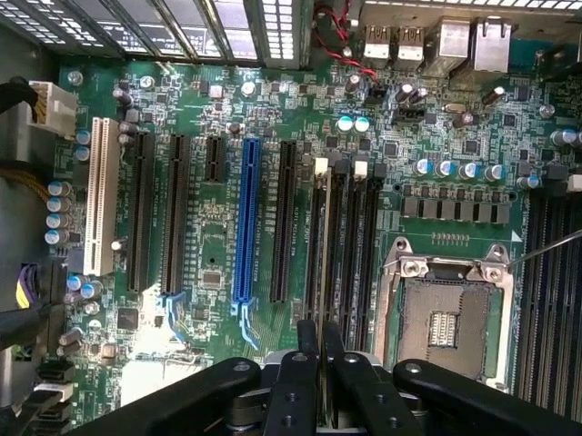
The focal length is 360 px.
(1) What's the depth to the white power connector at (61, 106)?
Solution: 18.8 centimetres or so.
